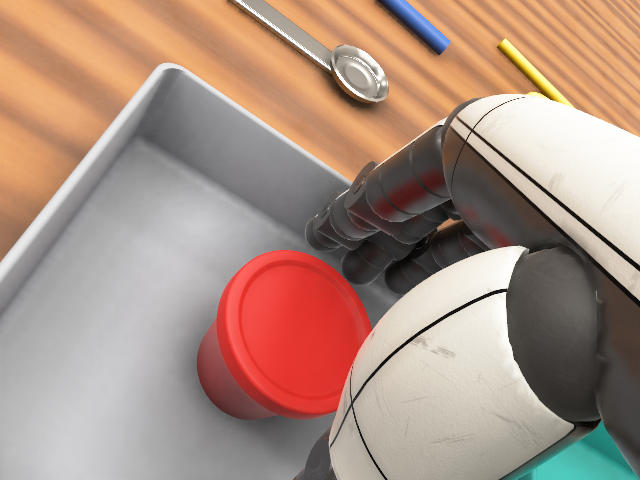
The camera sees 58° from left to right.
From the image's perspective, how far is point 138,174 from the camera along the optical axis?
284 mm

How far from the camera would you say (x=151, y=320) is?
0.827 feet

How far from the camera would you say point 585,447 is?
370 millimetres

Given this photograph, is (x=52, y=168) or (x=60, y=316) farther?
(x=52, y=168)

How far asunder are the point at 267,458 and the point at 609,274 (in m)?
0.20

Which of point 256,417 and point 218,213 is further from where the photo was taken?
point 218,213

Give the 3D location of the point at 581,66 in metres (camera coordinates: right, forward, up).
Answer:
(0.330, 0.725, 0.219)

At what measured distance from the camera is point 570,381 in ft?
0.31

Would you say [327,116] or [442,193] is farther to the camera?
[327,116]

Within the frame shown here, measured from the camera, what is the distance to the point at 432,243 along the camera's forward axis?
269 mm

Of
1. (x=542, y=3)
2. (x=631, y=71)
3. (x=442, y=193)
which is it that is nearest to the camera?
(x=442, y=193)

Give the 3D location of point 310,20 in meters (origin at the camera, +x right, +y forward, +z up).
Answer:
(-0.007, 0.439, 0.168)

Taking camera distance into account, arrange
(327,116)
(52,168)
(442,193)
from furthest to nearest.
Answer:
(327,116), (52,168), (442,193)

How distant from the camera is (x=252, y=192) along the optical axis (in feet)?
0.99

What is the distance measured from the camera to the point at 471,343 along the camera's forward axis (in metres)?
0.10

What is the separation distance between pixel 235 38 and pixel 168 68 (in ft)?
0.47

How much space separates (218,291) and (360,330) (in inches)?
2.99

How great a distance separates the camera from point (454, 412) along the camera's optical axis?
0.10 meters

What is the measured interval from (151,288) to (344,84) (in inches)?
8.52

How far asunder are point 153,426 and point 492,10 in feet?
1.96

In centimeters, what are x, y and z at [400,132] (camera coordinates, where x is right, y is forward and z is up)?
(6.1, 43.5, 8.2)

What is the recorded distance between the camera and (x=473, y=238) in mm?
245

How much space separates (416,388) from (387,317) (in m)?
0.02
